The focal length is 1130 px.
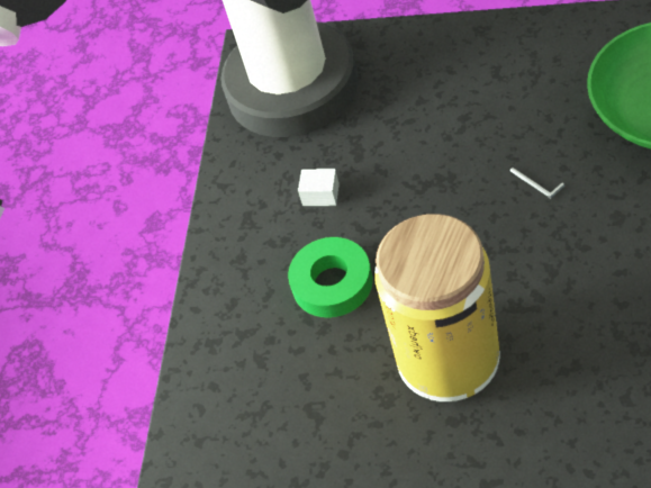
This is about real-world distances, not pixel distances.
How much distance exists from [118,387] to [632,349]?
1.241 m

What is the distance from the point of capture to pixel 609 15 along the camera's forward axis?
3.582 ft

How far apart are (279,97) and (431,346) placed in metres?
0.349

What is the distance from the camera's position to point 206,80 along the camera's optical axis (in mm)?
2362

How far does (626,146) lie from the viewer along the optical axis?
3.261ft

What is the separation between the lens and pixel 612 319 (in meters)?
0.895

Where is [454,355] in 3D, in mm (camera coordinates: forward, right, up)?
(819, 94, -81)

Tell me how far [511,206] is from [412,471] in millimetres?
260

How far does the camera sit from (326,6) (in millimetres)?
2429

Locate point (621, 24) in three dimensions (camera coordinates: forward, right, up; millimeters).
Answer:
(1082, 285, 212)

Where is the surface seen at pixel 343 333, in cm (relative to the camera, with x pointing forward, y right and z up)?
(93.4, 1.5, -7.4)

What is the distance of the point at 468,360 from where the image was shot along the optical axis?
0.830m

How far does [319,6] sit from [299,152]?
4.716 ft

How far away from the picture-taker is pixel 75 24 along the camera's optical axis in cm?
254.6

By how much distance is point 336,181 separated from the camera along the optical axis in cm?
101.9

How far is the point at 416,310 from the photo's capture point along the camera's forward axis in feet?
2.560
